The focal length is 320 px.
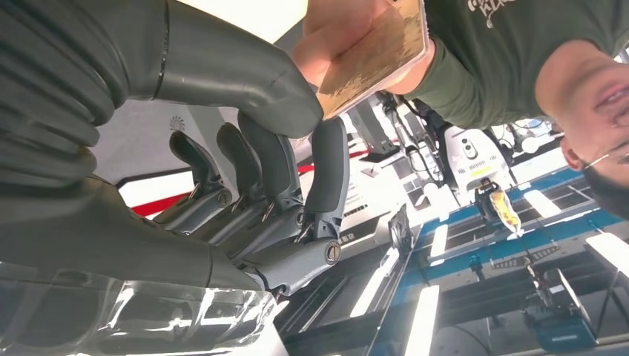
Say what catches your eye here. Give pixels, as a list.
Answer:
- card [378,52]

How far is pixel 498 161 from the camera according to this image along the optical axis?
59.59 inches
